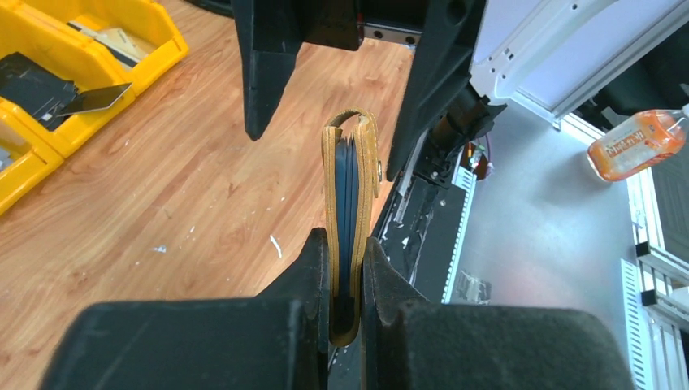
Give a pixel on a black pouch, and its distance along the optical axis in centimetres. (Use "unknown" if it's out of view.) unknown
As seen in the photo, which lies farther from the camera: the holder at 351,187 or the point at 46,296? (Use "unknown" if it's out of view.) point at 46,296
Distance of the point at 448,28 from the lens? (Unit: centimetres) 14.6
